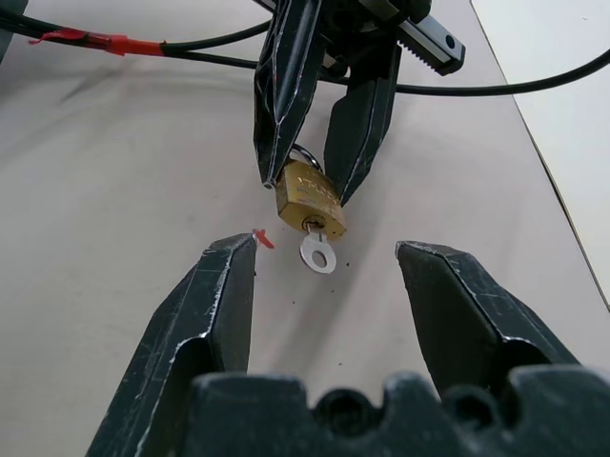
The scene depth at the spot at (336,133) is 169 mm.
The range from the camera to the spot at (68,116) is 237 mm.
Straight-line distance, the spot at (289,347) to the key at (318,252): 76 mm.
The distance between the lens and the spot at (353,305) is 208 mm.
When the key at (318,252) and the spot at (200,333) are compared by distance to the camera, the closer is the spot at (200,333).
The depth of the spot at (56,116) is 235 mm.
The estimated depth of the spot at (289,347) from the camera is 192 mm.
The spot at (592,280) sits 247 mm from the camera.
